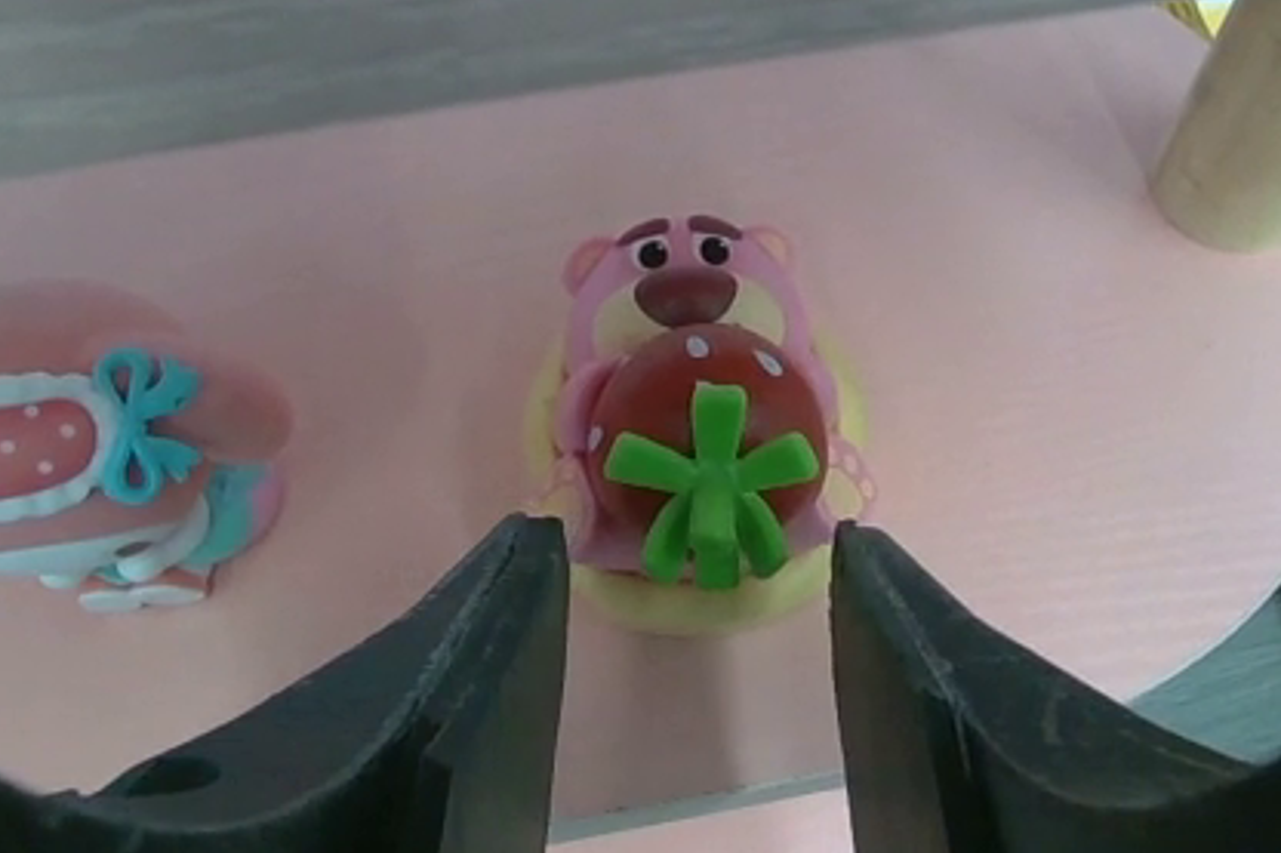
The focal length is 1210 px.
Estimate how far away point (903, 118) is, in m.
0.24
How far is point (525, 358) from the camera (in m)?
0.21
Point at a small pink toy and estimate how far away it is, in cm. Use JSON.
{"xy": [47, 435], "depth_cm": 14.4}
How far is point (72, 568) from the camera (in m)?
0.16
